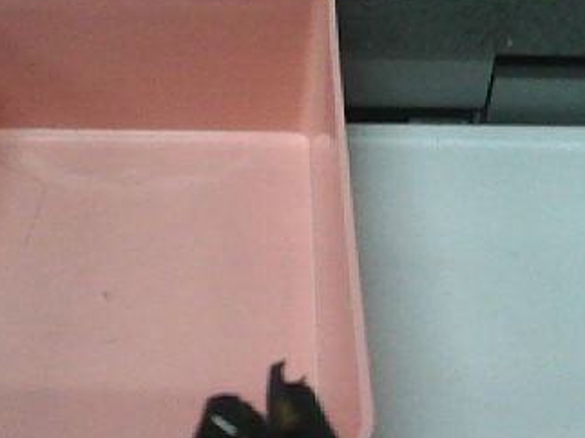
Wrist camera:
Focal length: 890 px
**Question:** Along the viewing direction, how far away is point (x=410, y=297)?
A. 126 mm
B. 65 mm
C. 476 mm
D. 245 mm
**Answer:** C

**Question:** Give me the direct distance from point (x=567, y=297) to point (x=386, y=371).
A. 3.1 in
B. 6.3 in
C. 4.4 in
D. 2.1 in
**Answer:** C

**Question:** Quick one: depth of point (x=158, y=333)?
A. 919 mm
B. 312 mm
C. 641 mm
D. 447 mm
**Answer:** D

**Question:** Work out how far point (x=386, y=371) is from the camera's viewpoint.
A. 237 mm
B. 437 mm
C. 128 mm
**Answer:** B

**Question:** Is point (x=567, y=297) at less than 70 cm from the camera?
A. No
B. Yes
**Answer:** B

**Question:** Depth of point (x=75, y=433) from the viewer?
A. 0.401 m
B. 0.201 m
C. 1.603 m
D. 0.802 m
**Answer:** A

